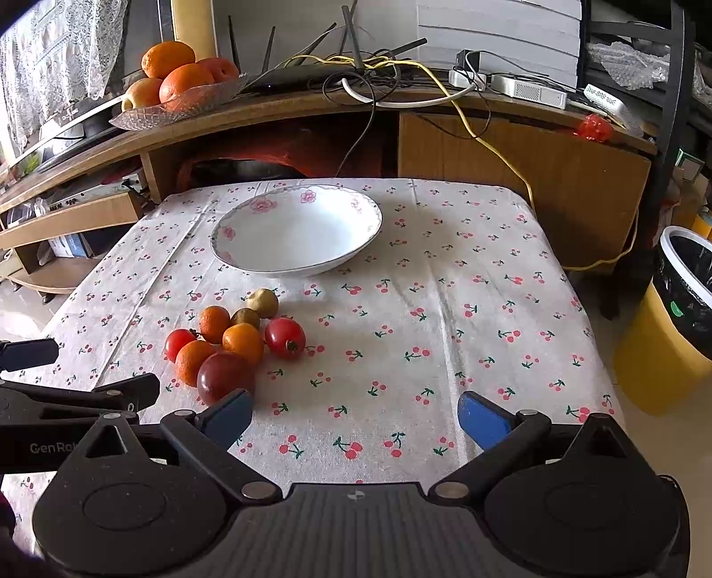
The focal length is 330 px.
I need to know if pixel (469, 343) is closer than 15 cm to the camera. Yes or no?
no

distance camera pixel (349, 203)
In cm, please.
about 37.9 cm

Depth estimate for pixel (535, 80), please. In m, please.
about 0.428 m

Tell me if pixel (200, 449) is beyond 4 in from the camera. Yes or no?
no

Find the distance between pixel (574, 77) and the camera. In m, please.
about 0.507 m

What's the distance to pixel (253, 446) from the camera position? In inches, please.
about 7.7 in

